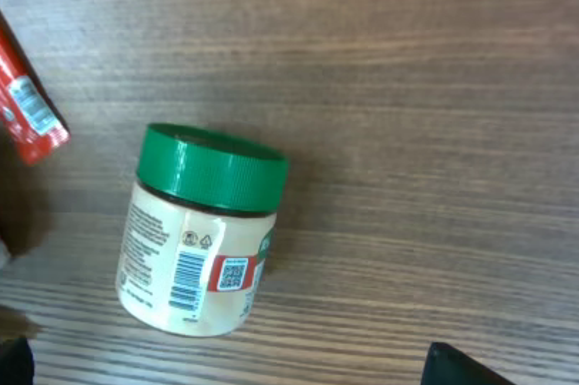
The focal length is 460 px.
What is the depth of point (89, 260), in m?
0.280
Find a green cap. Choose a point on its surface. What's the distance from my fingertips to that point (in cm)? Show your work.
Where the fingertips would meet: pixel (225, 364), depth ≈ 9.5 cm
Green cap: pixel (204, 166), depth ≈ 18.0 cm
Forward = object depth - fingertip depth = 18.0 - 9.5 = 8.5 cm
Right of the fingertips ≈ -0.8 cm
Down from the fingertips ≈ -4.6 cm
Total distance = sqrt(forward^2 + right^2 + down^2) = sqrt(8.5^2 + (-0.8)^2 + (-4.6)^2) = 9.7 cm
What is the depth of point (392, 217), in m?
0.228
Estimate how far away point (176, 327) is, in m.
0.196
